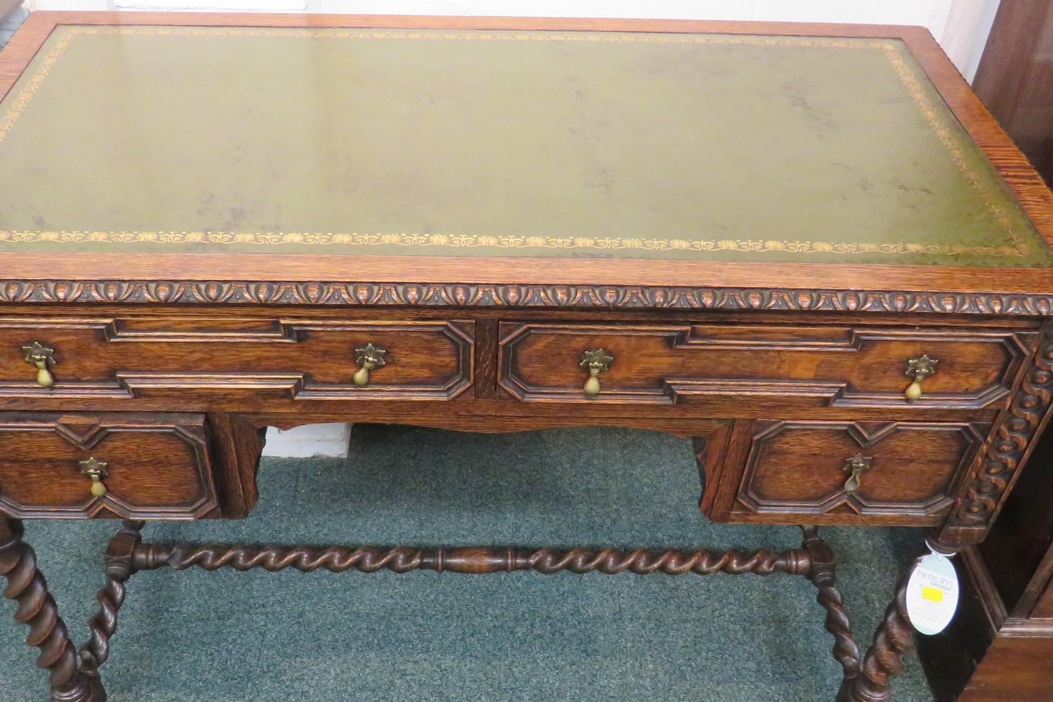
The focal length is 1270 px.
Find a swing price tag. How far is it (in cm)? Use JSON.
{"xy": [932, 594], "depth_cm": 142.5}
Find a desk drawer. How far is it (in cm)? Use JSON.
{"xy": [202, 358], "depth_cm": 120.6}
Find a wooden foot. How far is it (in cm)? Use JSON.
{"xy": [46, 635], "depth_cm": 145.7}
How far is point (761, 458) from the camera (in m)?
1.292
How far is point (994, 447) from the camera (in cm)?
126.5
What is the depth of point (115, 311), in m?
1.168
